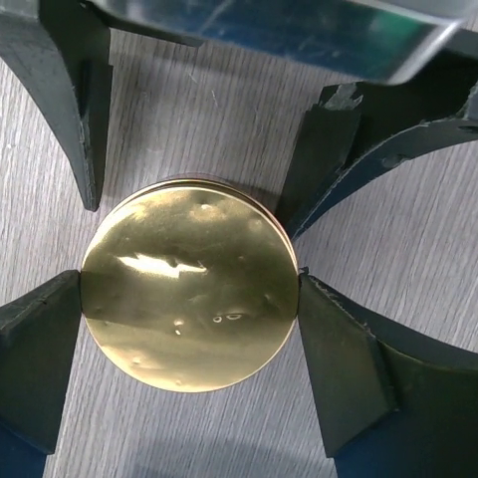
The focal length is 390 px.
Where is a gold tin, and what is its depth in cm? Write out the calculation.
Location: (191, 283)
Opposite edges: (189, 179), (189, 391)
Span in the image = 391 - 179 = 212 px
Physical span ≈ 8.2 cm
Depth = focal length · physical span / span in the image = 390 · 8.2 / 212 = 15.1 cm
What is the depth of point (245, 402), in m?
0.226
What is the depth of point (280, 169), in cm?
19.8
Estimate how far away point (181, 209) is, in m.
0.137
